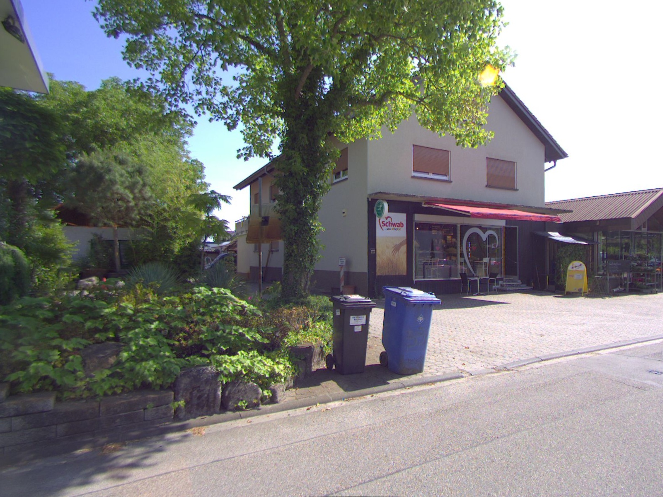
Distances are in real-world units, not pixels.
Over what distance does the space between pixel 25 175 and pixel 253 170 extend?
1635 centimetres

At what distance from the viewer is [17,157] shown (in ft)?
24.1

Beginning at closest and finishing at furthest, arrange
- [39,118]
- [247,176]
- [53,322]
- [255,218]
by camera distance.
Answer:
[53,322], [39,118], [255,218], [247,176]

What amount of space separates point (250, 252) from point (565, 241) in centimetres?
1974

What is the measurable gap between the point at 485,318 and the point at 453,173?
8.27 metres

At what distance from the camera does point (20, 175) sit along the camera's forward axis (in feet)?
27.2

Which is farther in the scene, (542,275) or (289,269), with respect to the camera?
(542,275)

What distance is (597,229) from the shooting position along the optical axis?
18.5m

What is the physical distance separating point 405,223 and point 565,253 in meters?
7.78

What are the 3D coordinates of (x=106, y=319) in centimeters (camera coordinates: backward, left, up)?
(-492, 260, -79)

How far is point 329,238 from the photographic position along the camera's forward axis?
1755 centimetres

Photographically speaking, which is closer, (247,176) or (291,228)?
(291,228)

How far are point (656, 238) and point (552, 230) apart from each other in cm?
700

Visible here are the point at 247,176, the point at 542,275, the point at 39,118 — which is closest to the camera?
the point at 39,118

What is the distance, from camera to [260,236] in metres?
9.00

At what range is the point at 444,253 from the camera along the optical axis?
20113mm

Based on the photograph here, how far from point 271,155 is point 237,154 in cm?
150

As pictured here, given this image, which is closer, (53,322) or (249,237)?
(53,322)

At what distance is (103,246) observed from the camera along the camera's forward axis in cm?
1878

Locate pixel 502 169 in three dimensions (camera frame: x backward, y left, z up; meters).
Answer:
(-18.17, -7.83, 3.47)

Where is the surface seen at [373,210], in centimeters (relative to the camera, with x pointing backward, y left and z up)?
(-1478, -155, 134)

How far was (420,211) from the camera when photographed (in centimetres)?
1587

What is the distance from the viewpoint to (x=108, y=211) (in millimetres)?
17964
